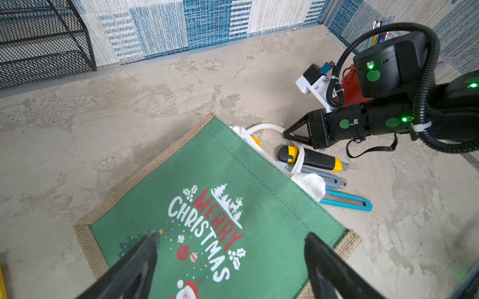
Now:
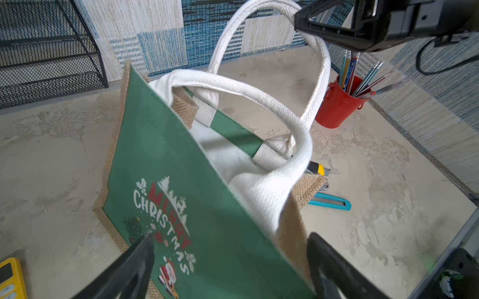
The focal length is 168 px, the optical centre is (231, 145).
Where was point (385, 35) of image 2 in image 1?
moved
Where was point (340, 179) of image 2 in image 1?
[359, 176]
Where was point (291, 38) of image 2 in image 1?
[304, 16]
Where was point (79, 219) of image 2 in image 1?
[67, 219]
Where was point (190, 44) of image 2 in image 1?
[191, 22]
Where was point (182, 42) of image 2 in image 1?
[181, 19]
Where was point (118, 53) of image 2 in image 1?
[110, 32]
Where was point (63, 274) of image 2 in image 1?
[49, 280]
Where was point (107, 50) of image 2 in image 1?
[96, 28]
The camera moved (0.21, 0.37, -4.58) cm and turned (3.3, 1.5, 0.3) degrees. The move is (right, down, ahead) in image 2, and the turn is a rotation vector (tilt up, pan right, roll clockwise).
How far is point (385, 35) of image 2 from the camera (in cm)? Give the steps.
Same point in image 1: it moved, so can't triangulate
Depth by eye: about 14.9 cm
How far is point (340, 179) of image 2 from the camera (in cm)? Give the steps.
Same point in image 1: (359, 176)
Lens distortion: small
With the camera's turn undone = (359, 176) rotated by (-3.3, -1.5, -0.3) degrees = (354, 185)
Disparity in x = 354 - 340 = 14 px
Pixels from centre = 354 - 231 = 123 px
Depth = (focal length * move right - pixels from centre * move ahead) / disparity = (168 * 0.21 - 123 * (-4.58)) / 14 = (35.28 - (-563.34)) / 14 = 598.62 / 14 = 42.8 cm
